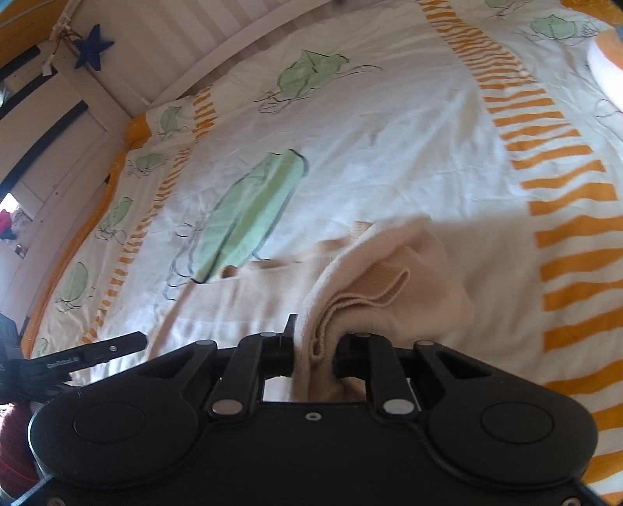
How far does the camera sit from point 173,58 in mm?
900

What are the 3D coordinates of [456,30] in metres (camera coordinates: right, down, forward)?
(0.336, -0.532, 0.471)

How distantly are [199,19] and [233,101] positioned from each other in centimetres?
42.8

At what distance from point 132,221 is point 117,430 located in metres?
0.872

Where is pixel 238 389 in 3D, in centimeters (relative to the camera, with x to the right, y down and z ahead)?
(-1.8, 3.3, 6.3)

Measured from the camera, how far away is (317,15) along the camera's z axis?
2.437 ft

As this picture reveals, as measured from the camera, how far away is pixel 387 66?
491 mm

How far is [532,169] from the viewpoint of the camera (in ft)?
0.689

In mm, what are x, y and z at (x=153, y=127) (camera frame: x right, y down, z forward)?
(-689, -544, 1016)

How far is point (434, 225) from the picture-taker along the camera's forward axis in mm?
237

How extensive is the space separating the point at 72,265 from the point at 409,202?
0.960 meters

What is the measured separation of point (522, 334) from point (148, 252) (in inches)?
26.77

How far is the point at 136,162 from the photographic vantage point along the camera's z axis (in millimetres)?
898

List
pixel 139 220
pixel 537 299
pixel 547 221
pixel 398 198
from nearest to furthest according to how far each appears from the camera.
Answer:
pixel 537 299, pixel 547 221, pixel 398 198, pixel 139 220

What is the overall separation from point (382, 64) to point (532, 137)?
1.321 ft

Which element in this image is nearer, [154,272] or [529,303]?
[529,303]

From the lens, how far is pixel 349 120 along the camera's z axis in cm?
42.2

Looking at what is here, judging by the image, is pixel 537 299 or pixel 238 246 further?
pixel 238 246

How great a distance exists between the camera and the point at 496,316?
0.165m

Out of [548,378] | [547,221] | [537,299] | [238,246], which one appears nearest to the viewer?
[548,378]

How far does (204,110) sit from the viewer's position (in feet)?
2.924

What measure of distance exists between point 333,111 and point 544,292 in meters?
0.450
